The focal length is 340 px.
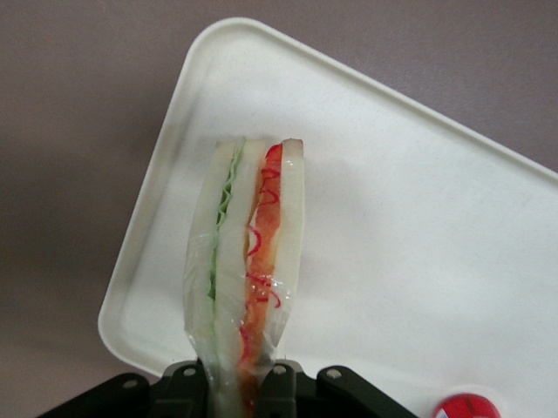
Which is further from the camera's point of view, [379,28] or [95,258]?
[95,258]

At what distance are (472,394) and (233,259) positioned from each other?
24.5 cm

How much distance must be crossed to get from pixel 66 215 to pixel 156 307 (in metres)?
0.099

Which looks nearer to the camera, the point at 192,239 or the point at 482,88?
the point at 192,239

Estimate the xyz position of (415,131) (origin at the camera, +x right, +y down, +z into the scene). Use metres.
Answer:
(0.086, -0.052, 0.217)

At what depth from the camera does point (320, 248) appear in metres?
0.244

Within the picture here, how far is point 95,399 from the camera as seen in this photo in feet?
0.315

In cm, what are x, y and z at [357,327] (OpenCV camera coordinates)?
(5.9, 8.8, 25.9)

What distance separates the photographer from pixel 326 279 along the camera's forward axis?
0.250 m

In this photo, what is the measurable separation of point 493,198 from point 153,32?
0.247 meters

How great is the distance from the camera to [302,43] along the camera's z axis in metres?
0.206

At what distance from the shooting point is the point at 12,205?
0.257 m

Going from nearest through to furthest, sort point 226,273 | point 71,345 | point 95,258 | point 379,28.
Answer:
1. point 226,273
2. point 379,28
3. point 95,258
4. point 71,345

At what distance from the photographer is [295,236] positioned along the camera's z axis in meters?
0.153

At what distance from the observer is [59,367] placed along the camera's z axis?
29.8 centimetres

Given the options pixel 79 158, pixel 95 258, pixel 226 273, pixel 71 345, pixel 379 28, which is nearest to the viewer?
pixel 226 273

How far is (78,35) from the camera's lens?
0.718ft

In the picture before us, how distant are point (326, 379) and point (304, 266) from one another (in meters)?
0.141

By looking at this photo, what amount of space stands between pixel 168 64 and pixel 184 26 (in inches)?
1.00

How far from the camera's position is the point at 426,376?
265mm

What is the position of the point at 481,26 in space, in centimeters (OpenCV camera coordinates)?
(11.8, -11.0, 19.8)

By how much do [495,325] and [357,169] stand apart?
0.157 m

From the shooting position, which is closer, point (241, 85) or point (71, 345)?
point (241, 85)
